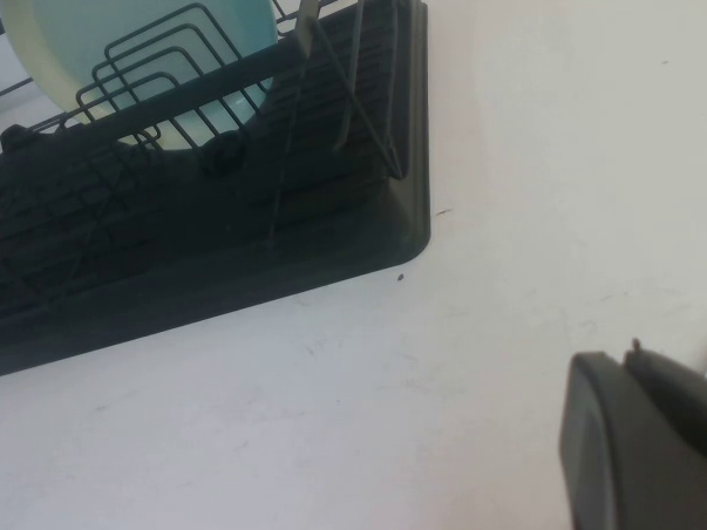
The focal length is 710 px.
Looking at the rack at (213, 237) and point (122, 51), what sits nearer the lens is the rack at (213, 237).
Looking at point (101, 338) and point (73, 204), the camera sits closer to point (101, 338).
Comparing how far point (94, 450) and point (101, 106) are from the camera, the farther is point (101, 106).
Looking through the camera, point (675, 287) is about 286 millimeters away.
